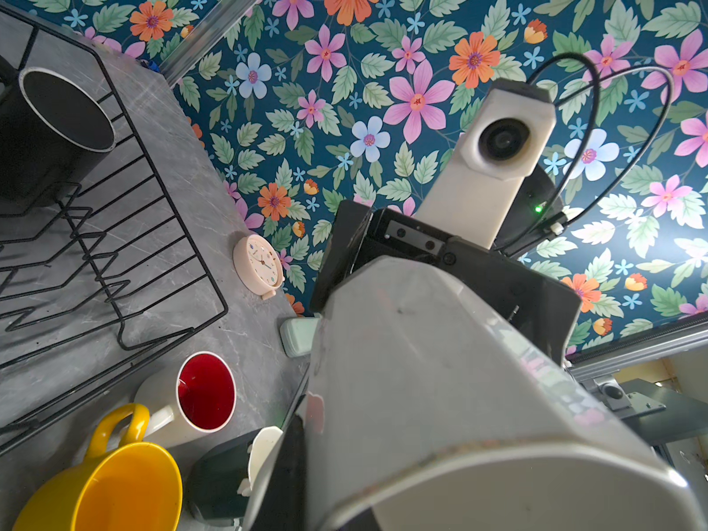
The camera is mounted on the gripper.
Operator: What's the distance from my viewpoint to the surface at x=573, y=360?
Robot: Around 744 millimeters.
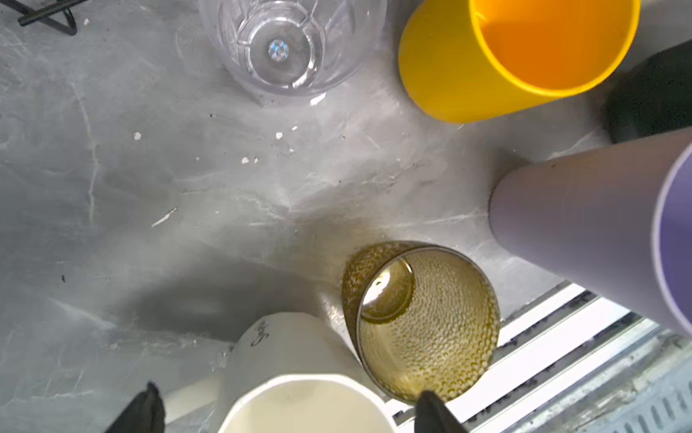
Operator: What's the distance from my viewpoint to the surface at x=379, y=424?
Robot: Around 179 millimeters.
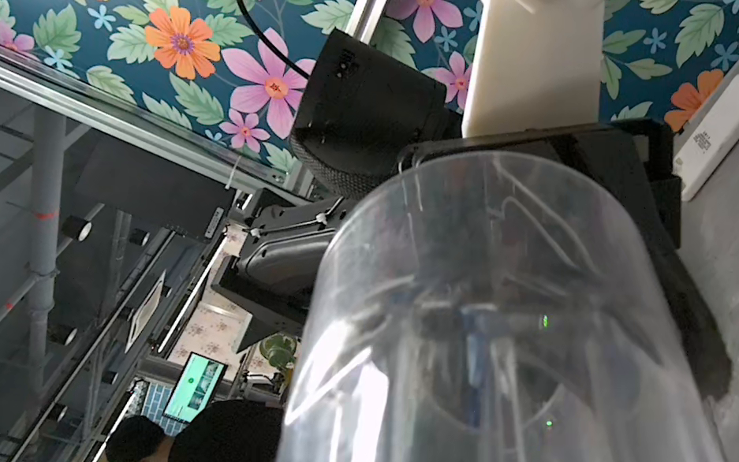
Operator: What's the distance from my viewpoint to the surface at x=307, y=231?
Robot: Around 418 millimeters.
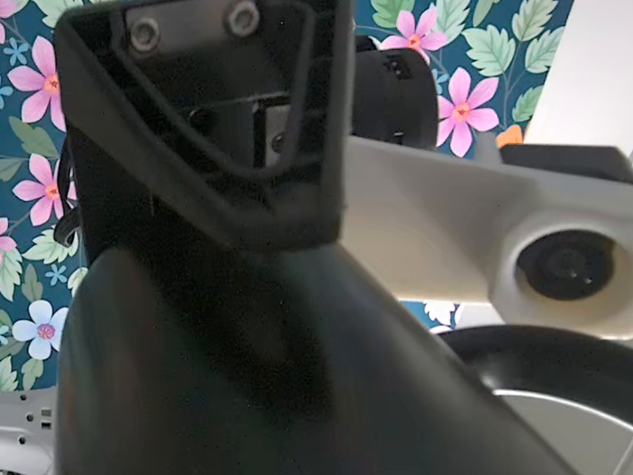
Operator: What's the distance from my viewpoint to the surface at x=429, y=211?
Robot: Around 187 millimeters.
